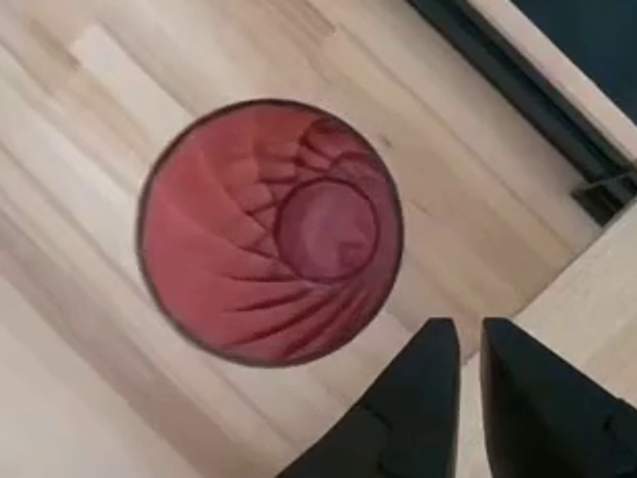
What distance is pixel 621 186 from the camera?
0.346 meters

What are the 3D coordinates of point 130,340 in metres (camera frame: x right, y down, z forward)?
(-0.105, 0.058, 0.401)

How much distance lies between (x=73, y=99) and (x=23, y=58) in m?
0.038

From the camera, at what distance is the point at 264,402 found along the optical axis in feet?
1.282

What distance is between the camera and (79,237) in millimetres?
405

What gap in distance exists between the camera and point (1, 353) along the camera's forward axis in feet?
1.354

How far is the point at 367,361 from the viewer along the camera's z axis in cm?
38.2

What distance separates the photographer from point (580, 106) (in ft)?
1.163

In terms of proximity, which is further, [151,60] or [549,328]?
[151,60]

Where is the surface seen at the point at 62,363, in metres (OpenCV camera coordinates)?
(-0.144, 0.072, 0.407)

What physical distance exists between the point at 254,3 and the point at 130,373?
0.736 ft

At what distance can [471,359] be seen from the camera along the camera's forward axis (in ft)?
0.749

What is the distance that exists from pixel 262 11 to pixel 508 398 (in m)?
0.339

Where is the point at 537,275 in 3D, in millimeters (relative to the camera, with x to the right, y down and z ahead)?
(125, 21, 367)

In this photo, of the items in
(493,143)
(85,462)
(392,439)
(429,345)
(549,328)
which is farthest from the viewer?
(85,462)

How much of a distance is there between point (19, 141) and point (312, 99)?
171mm

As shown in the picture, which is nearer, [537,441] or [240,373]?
[537,441]

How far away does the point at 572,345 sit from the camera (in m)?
0.223

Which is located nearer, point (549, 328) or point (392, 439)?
point (392, 439)

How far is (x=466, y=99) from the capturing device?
0.372m

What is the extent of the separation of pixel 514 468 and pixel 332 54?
1.064ft

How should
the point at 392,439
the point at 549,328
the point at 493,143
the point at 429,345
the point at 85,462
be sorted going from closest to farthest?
the point at 392,439, the point at 429,345, the point at 549,328, the point at 493,143, the point at 85,462
